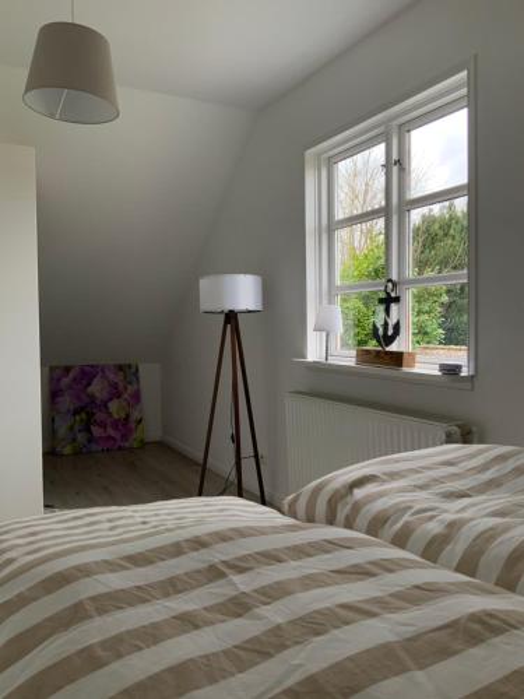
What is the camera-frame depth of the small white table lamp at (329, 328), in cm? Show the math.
Opposite edges: (327, 304), (327, 361)
Real size across the view ≈ 31.3 cm
Size in the image = 361 - 304 = 57 px
Focal length ≈ 570 px
Depth = focal length × real size / size in the image = 570 × 31.3 / 57 = 313.0 cm
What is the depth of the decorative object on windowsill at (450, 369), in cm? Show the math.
Opposite edges: (438, 368), (462, 370)
Real size across the view ≈ 10.4 cm
Size in the image = √((462 - 438)² + (370 - 368)²) = 24 px
Depth = focal length × real size / size in the image = 570 × 10.4 / 24 = 247.0 cm
